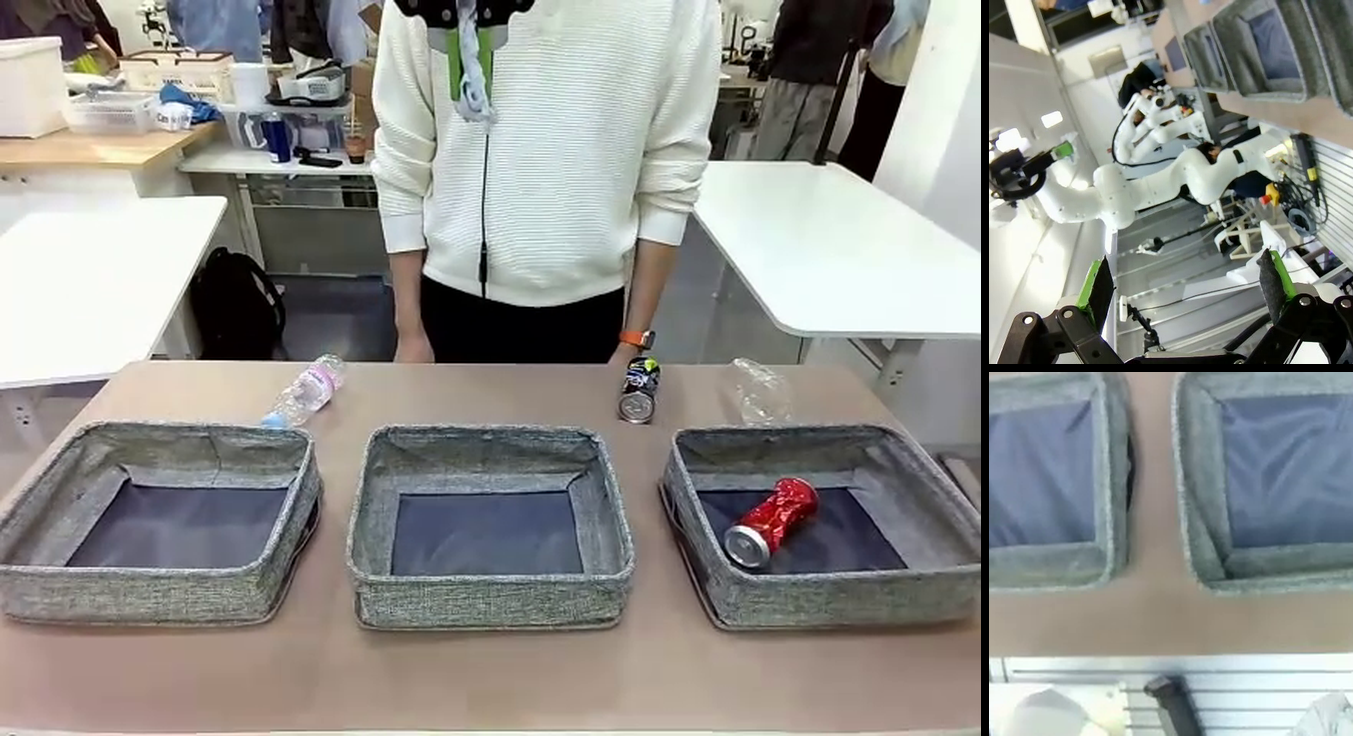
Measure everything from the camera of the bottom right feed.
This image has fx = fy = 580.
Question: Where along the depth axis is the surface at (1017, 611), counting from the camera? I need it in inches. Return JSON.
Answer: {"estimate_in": 27.7}

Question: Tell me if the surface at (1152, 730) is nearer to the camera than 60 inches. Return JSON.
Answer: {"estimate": true}

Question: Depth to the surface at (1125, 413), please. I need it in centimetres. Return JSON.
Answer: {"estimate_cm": 59.3}

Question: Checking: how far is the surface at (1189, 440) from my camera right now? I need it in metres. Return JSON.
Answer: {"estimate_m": 0.582}

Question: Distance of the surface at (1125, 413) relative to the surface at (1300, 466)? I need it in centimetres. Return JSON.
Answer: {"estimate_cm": 18.8}

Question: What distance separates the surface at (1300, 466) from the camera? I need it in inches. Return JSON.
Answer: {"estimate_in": 23.2}

